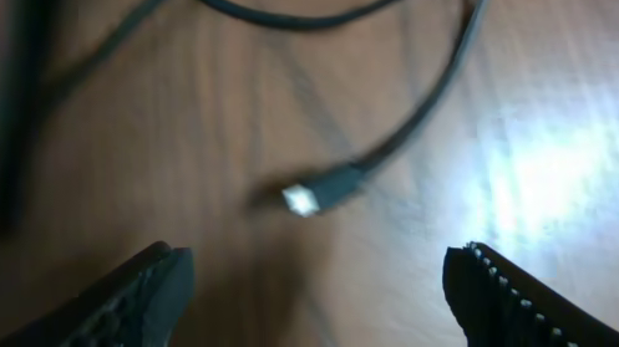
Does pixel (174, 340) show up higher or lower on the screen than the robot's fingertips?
Pixel (174, 340) is lower in the picture.

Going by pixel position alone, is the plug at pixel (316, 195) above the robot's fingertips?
Yes.

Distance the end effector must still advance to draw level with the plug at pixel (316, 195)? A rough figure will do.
The plug at pixel (316, 195) is 6 centimetres ahead.

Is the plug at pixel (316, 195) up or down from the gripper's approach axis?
Move the gripper down.

